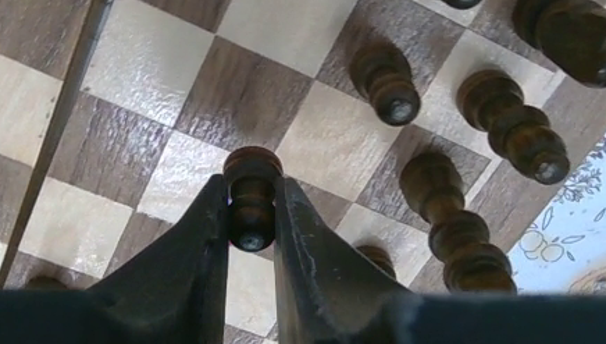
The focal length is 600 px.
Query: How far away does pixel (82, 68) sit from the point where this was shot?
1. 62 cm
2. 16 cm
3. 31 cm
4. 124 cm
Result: 2. 16 cm
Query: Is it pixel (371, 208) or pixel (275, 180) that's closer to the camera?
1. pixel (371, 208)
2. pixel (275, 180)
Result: 2. pixel (275, 180)
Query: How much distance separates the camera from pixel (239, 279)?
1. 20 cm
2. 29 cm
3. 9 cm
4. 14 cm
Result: 1. 20 cm
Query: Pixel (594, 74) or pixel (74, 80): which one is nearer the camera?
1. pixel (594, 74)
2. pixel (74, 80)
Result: 1. pixel (594, 74)
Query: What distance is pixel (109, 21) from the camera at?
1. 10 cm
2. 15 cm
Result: 2. 15 cm
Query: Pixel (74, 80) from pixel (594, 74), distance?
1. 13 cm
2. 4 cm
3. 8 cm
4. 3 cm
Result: 1. 13 cm
